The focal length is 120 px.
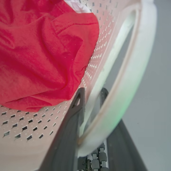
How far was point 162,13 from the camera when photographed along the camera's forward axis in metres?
0.381

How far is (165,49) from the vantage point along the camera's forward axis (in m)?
0.395

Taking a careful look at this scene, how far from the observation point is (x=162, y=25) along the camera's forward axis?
15.22 inches

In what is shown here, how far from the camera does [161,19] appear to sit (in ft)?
1.258

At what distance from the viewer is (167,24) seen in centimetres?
38.6

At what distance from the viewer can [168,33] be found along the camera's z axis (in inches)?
15.31
